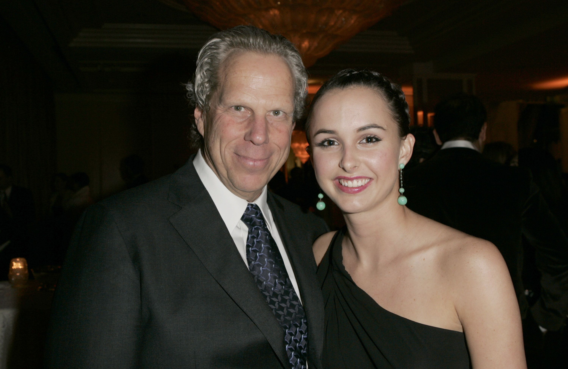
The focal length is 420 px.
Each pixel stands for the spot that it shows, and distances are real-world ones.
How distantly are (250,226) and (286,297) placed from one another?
0.27 metres

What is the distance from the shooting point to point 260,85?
140 centimetres

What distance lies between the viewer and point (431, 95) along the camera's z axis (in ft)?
24.1

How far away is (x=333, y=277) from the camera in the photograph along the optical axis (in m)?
1.69

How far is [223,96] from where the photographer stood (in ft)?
4.67

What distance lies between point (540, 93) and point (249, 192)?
1083cm

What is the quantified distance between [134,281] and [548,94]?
38.0ft

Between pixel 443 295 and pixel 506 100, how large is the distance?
11049mm

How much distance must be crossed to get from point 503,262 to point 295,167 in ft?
18.3

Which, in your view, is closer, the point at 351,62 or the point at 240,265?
the point at 240,265

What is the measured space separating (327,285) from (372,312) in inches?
9.4

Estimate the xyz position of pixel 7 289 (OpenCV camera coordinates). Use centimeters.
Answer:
(-174, 66, 263)

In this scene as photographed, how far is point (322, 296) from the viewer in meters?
1.64

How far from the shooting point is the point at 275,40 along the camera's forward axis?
1.46 m

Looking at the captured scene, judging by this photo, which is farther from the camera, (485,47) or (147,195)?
(485,47)

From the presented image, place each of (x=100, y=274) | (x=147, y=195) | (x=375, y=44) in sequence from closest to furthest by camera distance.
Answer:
(x=100, y=274)
(x=147, y=195)
(x=375, y=44)

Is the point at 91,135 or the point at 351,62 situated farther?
the point at 91,135

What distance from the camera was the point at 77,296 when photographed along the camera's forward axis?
1.08 meters

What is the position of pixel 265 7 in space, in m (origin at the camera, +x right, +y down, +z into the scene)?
(-0.11, -1.05, 2.49)

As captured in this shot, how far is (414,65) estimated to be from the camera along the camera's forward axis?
7.28 metres

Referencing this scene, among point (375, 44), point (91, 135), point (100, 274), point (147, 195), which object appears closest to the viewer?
point (100, 274)

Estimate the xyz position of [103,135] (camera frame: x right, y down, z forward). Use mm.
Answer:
(-4119, -1110, 9516)

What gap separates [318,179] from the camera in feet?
5.15
